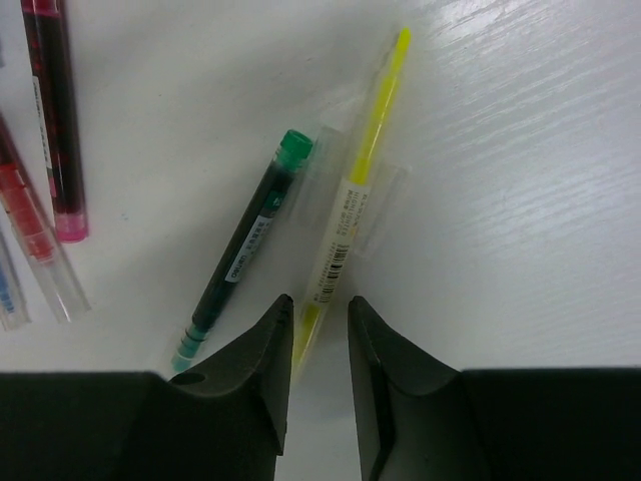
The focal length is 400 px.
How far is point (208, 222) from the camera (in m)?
0.141
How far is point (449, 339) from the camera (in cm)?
14.8
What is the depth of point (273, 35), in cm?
11.4
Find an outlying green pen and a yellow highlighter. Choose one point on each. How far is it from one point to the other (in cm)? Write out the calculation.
Outlying green pen: pixel (294, 149), depth ~ 12.1 cm
Yellow highlighter: pixel (351, 202), depth ~ 13.1 cm
Gap across the image ~ 2.3 cm
Depth gap = 13.1 - 12.1 = 1.0 cm
Straight-line distance = sqrt(gap across the image**2 + depth gap**2) = sqrt(2.3**2 + 1.0**2) = 2.5 cm
